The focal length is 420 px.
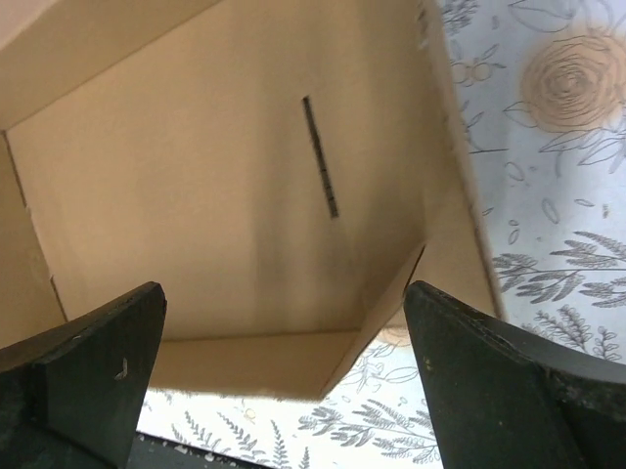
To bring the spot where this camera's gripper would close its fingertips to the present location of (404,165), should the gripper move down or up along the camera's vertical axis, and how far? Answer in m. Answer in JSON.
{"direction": "up", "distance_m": 0.054}

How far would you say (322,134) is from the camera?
220 mm

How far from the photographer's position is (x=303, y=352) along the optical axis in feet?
0.714

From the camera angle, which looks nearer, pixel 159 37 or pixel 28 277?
pixel 159 37

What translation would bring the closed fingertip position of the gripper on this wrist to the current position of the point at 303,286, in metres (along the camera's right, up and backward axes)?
(0.005, -0.009, -0.088)

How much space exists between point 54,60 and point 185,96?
75mm

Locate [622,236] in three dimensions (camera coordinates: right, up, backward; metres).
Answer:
(0.139, -0.001, -0.197)

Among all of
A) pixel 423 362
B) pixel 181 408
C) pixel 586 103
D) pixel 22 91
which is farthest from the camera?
pixel 181 408

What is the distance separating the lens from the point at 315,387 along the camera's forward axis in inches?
6.96

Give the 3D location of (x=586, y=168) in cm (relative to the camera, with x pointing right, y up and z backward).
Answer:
(12.3, 3.0, -19.8)

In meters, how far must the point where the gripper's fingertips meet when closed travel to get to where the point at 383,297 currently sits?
0.086

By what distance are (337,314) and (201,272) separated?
0.298 ft

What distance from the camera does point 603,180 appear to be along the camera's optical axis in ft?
0.644

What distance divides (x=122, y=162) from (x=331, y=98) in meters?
0.143

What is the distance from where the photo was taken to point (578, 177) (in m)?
0.199

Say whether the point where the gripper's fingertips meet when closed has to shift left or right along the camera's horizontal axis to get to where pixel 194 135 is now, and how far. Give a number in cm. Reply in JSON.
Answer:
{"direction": "left", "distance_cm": 5.9}

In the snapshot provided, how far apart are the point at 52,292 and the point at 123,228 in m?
0.102

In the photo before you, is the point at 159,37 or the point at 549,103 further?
the point at 159,37

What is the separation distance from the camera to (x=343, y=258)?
0.227 metres

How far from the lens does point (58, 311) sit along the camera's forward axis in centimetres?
32.6

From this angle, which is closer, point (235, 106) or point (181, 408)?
point (235, 106)

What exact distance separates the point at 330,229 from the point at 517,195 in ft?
0.303

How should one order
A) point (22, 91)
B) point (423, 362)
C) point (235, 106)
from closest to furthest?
point (423, 362) → point (235, 106) → point (22, 91)

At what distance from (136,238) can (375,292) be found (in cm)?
16.4

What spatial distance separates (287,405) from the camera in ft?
0.899

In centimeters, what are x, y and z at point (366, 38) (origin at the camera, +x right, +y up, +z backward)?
(2.5, 9.5, -20.7)

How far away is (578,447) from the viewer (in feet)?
0.210
